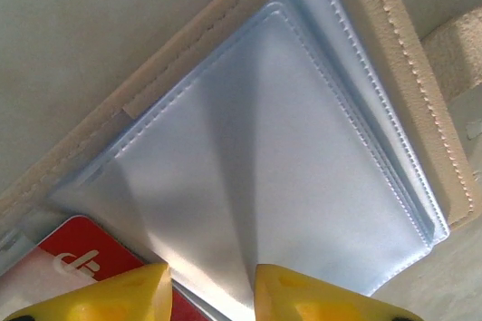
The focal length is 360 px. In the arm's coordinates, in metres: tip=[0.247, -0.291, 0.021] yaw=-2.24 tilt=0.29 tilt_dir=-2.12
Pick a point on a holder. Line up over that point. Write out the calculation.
Holder: pixel (405, 84)
Going straight down, the gripper lands at: (211, 277)
Gap right in the image ≈ 0.050 m
Gap up in the image ≈ 0.050 m
Image right, in the arm's axes = (cos(yaw), sin(yaw)) = (cos(-2.24), sin(-2.24)) = (-0.620, -0.784)
Image up, in the arm's axes = (-sin(yaw), cos(yaw)) = (0.784, -0.620)
Move = gap right * image right + gap up * image up = 0.050 * (-0.620, -0.784) + 0.050 * (0.784, -0.620) = (0.008, -0.070) m
Target = tip + move = (0.247, -0.291) + (0.008, -0.070) = (0.255, -0.361) m
Distance to move = sqrt(0.008^2 + (-0.070)^2) = 0.070 m
Lined up before moving (within 0.02 m)? 0.070 >= 0.02, so no
